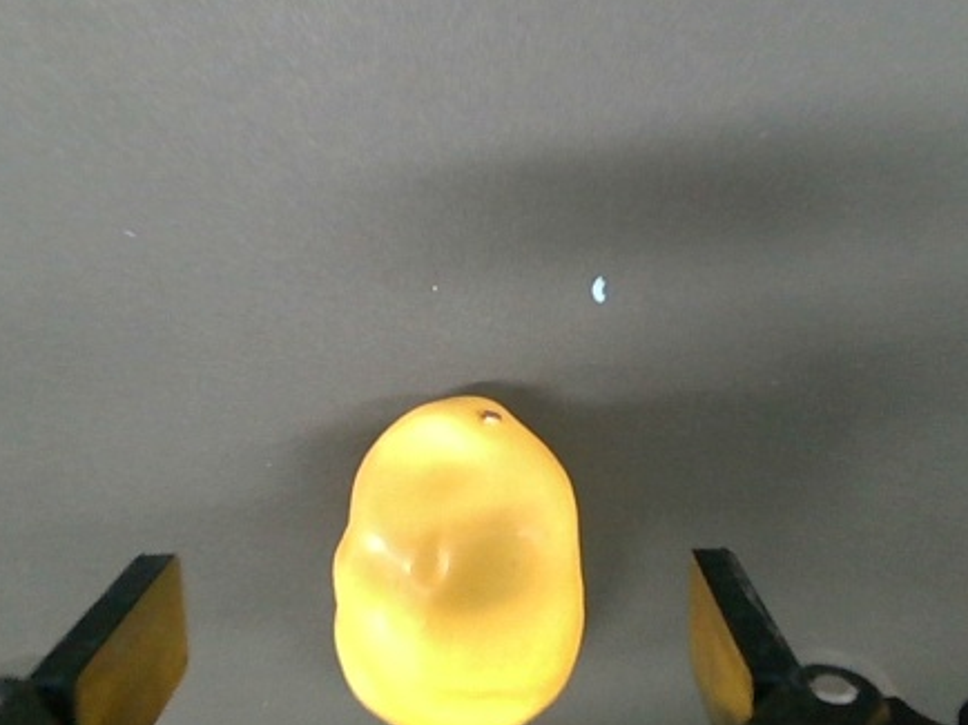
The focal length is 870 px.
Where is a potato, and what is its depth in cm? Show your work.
Pixel: (458, 574)
Edges: (332, 577), (582, 567)
Size in pixels = √((582 - 332)² + (577 - 567)²) = 250 px
Real size ≈ 5.9 cm
Depth = focal length × real size / size in pixels = 870 × 5.9 / 250 = 20.5 cm
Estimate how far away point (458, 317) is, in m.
0.233
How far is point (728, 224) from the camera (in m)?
0.225
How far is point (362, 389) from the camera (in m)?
0.239
